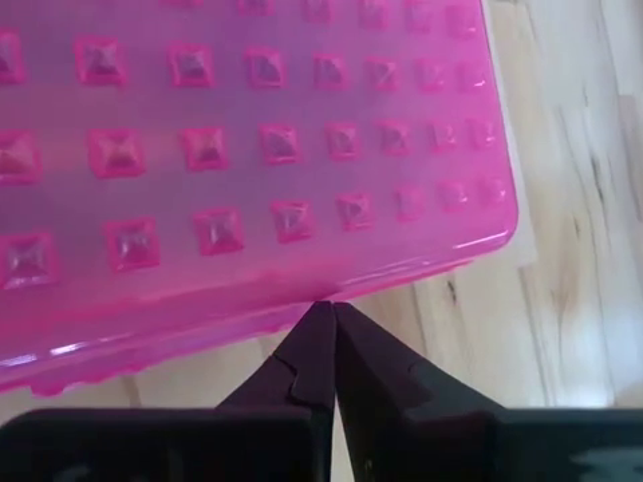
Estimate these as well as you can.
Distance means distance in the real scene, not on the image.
How far is the spot at pixel 356,284 located from the spot at pixel 77,229? -> Around 0.072 m
Is the spot at pixel 598,71 nearer to the point the photo was taken from than the spot at pixel 356,284? Yes or no? -> No
Say the depth of the spot at pixel 77,229. -> Around 0.089 m
Report the depth value at the spot at pixel 215,24. -> Around 0.108 m
Judge whether the spot at pixel 449,149 lies more than 0.2 m away from the camera. Yes or no? -> No
